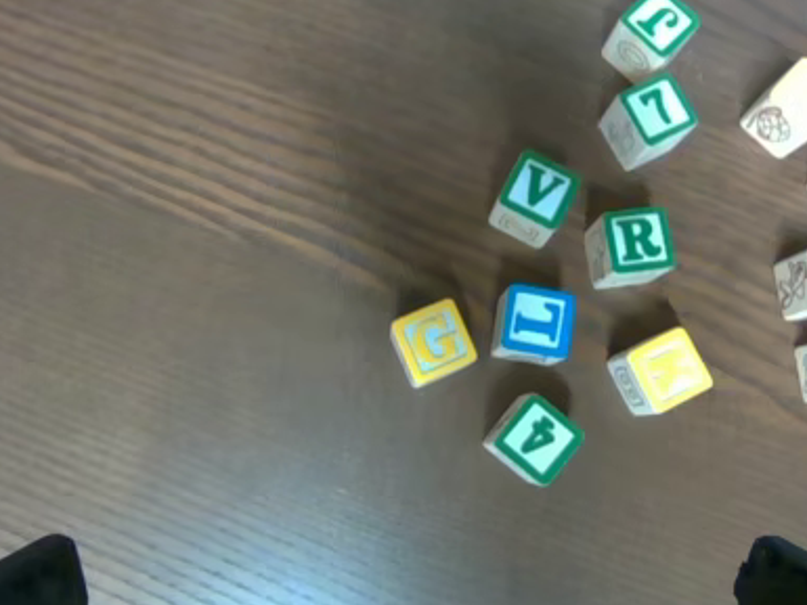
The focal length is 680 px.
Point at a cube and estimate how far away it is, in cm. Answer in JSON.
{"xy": [533, 440], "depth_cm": 29.6}
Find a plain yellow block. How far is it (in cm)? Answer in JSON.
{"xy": [430, 338], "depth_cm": 30.0}
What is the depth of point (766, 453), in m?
0.328
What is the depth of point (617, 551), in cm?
31.9
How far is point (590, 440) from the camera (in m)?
0.326
